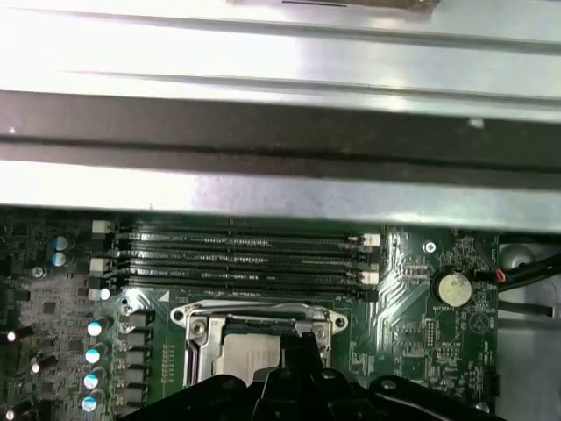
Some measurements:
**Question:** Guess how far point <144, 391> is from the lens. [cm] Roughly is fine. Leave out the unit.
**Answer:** 19

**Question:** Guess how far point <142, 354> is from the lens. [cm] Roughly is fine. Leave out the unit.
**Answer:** 19

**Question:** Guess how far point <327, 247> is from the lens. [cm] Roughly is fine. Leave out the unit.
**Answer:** 20

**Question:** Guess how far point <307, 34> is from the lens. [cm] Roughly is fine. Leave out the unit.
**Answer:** 23

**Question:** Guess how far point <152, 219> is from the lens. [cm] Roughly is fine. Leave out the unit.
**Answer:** 20

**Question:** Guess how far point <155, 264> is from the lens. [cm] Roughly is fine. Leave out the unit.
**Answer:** 20

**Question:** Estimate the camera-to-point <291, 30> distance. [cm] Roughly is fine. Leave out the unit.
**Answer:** 23

